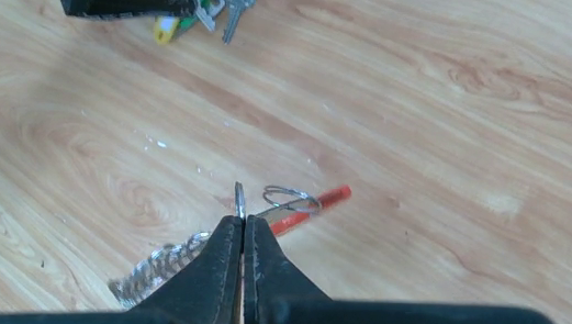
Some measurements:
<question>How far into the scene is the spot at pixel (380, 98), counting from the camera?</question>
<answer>0.340 meters</answer>
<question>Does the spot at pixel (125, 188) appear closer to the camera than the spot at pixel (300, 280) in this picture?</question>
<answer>no</answer>
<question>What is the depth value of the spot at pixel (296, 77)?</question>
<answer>0.354 meters</answer>
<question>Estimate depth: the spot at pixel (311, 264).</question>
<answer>0.321 meters</answer>
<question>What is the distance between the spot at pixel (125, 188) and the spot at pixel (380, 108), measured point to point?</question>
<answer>0.200 meters</answer>
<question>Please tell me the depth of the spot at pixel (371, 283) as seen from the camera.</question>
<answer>0.312 meters</answer>
